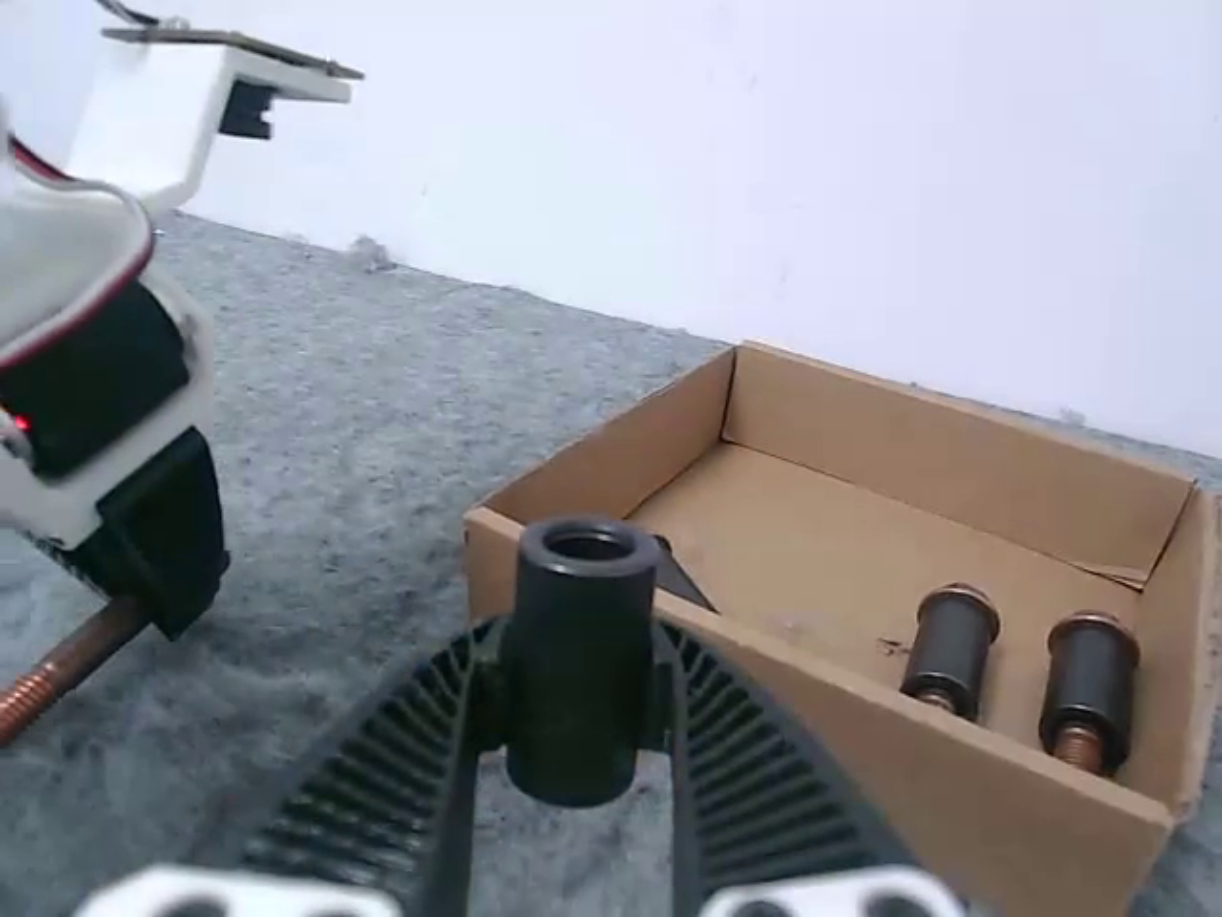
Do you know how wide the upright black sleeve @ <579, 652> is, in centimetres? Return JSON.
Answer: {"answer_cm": 2.0}
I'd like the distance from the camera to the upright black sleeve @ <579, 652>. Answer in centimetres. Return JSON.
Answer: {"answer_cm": 10.4}
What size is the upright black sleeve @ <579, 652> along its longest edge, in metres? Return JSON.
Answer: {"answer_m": 0.037}
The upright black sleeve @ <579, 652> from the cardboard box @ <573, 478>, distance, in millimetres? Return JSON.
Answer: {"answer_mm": 144}
